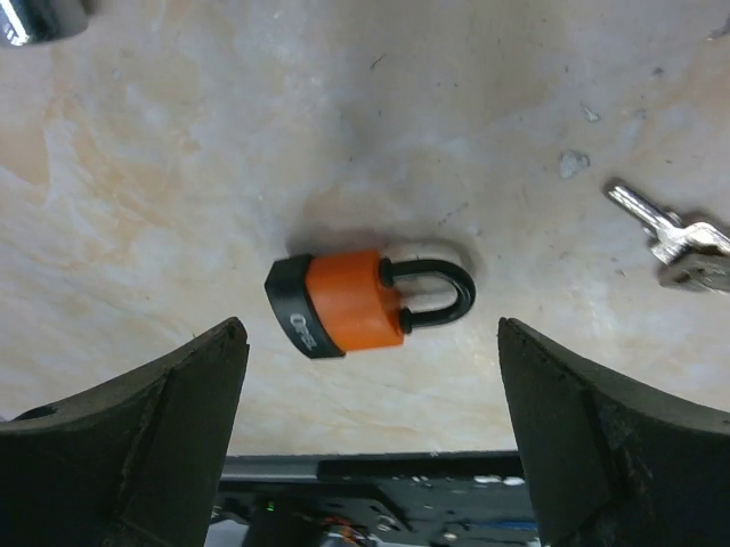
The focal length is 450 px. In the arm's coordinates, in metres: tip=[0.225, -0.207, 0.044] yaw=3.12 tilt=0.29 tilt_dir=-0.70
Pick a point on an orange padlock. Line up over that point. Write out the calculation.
Orange padlock: pixel (335, 304)
Going straight down, the gripper lands at: (378, 316)
Gap right in the picture ≈ -0.016 m
Gap up in the picture ≈ 0.003 m
Picture right, in the arm's axes = (cos(yaw), sin(yaw)) = (cos(3.12), sin(3.12)) = (-1.000, 0.022)
Picture up, in the arm's axes = (-sin(yaw), cos(yaw)) = (-0.022, -1.000)
Move = gap right × picture right + gap up × picture up = -0.016 × (-1.000, 0.022) + 0.003 × (-0.022, -1.000) = (0.016, -0.003) m
Target = tip + move = (0.225, -0.207) + (0.016, -0.003) = (0.241, -0.210) m
Length of the move = √(0.016² + (-0.003)²) = 0.016 m
Lined up before moving (within 0.02 m)? 0.016 < 0.02, so yes
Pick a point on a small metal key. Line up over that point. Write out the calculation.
Small metal key: pixel (692, 251)
Going straight down, the gripper lands at: (378, 316)
Gap right in the picture ≈ 0.091 m
Gap up in the picture ≈ 0.030 m
Picture right, in the arm's axes = (cos(yaw), sin(yaw)) = (cos(3.12), sin(3.12)) = (-1.000, 0.022)
Picture up, in the arm's axes = (-sin(yaw), cos(yaw)) = (-0.022, -1.000)
Move = gap right × picture right + gap up × picture up = 0.091 × (-1.000, 0.022) + 0.030 × (-0.022, -1.000) = (-0.092, -0.028) m
Target = tip + move = (0.225, -0.207) + (-0.092, -0.028) = (0.133, -0.235) m
Length of the move = √((-0.092)² + (-0.028)²) = 0.096 m
Lined up before moving (within 0.02 m)? 0.096 ≥ 0.02, so no
